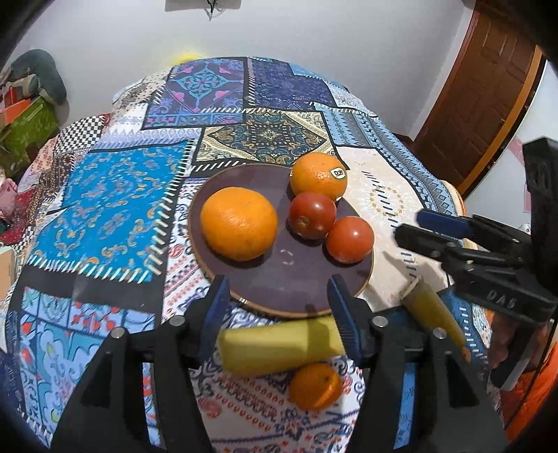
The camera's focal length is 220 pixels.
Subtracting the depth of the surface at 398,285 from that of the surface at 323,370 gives -0.091 meters.
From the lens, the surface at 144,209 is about 0.198 meters away.
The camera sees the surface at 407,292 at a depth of 0.195 meters.
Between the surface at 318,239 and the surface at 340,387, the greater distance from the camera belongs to the surface at 318,239.
